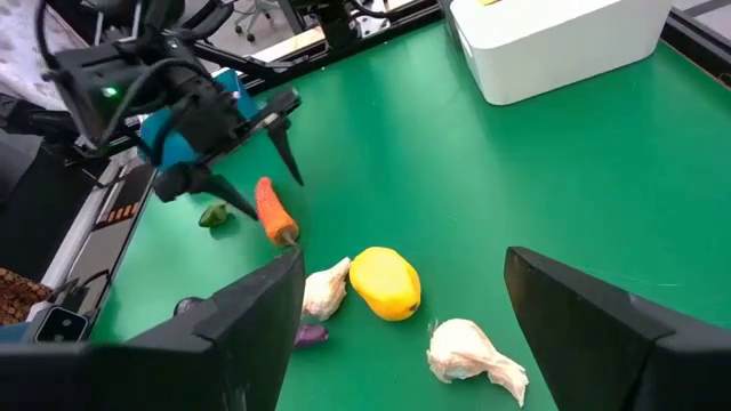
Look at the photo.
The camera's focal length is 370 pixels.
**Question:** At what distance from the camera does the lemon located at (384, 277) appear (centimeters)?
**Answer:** Approximately 29.5cm.

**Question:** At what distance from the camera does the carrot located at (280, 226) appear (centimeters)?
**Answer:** Approximately 39.7cm.

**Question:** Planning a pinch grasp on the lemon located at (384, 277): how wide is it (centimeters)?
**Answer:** Approximately 4.6cm.

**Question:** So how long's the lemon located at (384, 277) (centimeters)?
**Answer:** Approximately 6.4cm.

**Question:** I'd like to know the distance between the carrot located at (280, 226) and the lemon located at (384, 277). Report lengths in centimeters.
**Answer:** Approximately 15.1cm.

